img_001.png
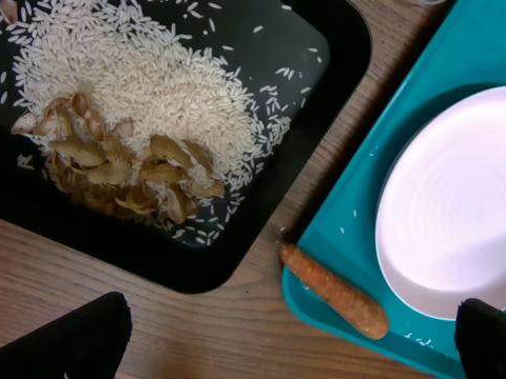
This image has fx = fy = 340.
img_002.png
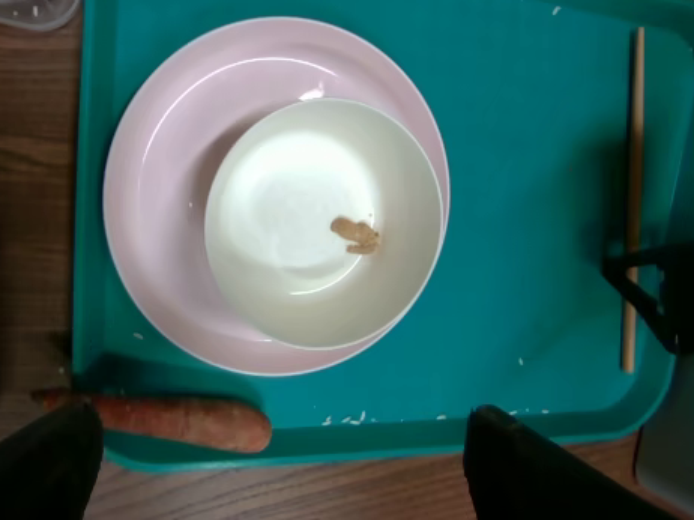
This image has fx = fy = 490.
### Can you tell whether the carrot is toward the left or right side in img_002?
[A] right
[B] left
B

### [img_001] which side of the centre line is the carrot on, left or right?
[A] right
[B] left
A

